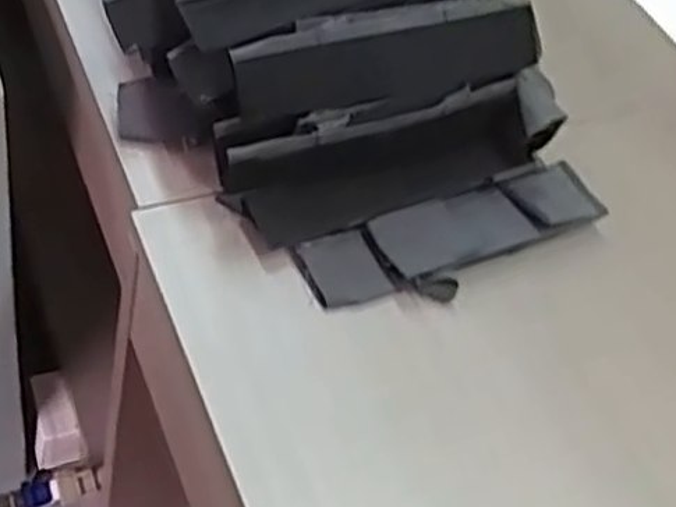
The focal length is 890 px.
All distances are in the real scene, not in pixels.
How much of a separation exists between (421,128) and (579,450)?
230mm

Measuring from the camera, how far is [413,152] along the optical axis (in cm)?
55.6

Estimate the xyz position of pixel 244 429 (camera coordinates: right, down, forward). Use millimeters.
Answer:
(-64, 114, 590)

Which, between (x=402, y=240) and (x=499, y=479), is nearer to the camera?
(x=402, y=240)

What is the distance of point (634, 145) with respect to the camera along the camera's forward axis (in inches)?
31.71

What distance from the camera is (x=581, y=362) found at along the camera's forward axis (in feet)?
2.02

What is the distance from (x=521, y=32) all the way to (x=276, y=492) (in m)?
0.33

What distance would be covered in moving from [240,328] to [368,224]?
105mm

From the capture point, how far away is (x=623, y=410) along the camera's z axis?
0.62m

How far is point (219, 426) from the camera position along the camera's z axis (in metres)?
0.59

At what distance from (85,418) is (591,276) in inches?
24.75

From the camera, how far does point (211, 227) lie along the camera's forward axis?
1.813 ft

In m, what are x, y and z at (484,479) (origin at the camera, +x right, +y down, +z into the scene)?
(0.086, 0.142, 0.615)

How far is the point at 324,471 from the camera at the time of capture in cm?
60.4

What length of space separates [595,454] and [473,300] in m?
0.12

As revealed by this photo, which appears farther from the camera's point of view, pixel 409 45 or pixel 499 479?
pixel 499 479

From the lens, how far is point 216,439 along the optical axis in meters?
0.59

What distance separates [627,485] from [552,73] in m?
0.35

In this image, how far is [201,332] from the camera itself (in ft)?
1.86

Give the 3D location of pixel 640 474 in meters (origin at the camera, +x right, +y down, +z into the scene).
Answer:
(0.178, 0.134, 0.620)
